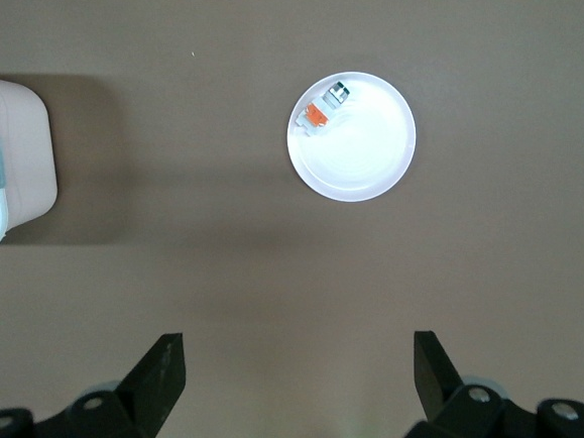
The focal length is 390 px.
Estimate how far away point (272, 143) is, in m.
0.58
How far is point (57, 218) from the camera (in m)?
0.61
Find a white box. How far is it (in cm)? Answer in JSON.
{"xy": [24, 151], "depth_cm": 50.9}
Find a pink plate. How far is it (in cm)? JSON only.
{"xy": [363, 155], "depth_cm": 58.5}
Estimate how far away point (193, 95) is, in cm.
57.2
